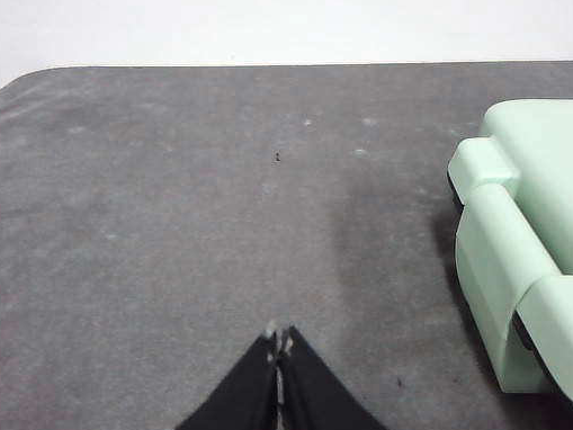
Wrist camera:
depth of point (1, 12)
Measure in cm. Answer: 66.0 cm
How much distance separates the camera from point (498, 179)? Measure in cm. Answer: 26.6 cm
Give me the depth of point (93, 144). Measure in cm. Answer: 49.0 cm
Looking at this photo, what's the depth of point (41, 191)? Measure in cm. Answer: 41.6 cm
